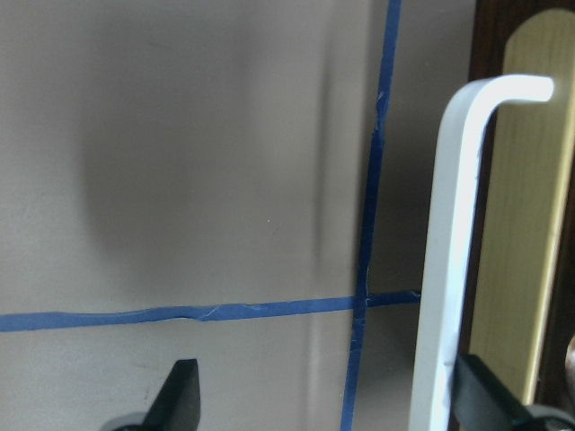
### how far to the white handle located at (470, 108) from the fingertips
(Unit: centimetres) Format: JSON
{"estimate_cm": 11.0}

